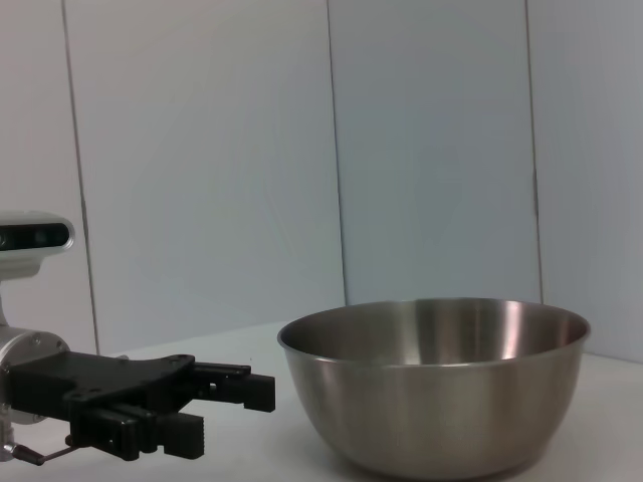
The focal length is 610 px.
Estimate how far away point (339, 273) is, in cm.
104.2
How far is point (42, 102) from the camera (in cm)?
78.2
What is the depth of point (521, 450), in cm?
38.7
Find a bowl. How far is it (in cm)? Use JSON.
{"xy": [423, 389], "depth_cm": 35.8}
